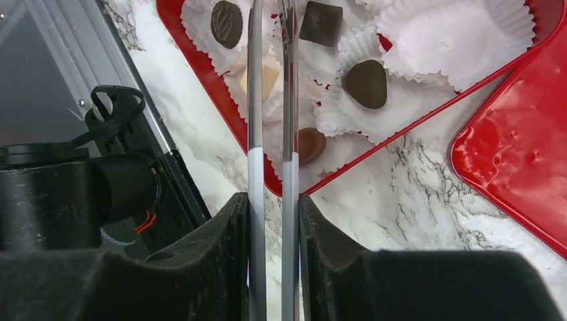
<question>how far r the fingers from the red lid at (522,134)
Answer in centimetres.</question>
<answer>16.7 centimetres</answer>
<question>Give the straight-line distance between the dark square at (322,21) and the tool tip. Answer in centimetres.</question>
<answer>13.6 centimetres</answer>
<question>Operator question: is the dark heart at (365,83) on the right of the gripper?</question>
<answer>yep</answer>
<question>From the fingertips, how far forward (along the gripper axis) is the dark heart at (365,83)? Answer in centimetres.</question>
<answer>8.9 centimetres</answer>
